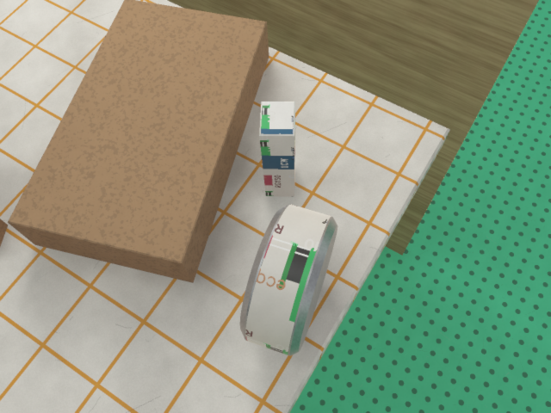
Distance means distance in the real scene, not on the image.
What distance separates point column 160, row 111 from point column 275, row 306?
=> 6.9 in
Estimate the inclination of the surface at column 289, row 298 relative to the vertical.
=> 61 degrees
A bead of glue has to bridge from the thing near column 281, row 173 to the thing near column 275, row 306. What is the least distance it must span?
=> 1.3 in
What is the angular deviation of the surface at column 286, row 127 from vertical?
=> 90 degrees
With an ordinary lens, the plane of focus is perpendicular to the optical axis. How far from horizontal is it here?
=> 26 degrees
